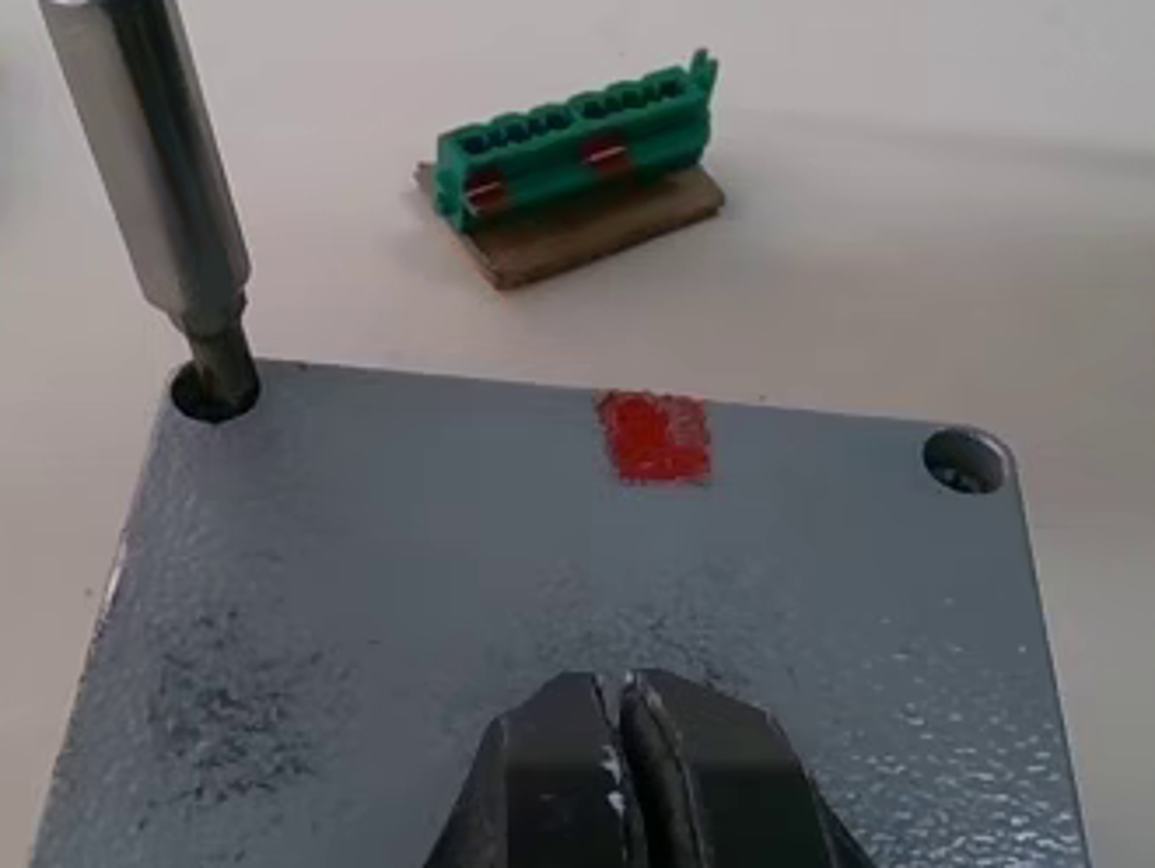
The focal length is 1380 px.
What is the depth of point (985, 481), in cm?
11.4
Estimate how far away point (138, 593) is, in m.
0.099
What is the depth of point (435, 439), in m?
0.108
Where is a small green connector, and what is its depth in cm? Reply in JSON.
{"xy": [645, 124], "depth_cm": 19.0}
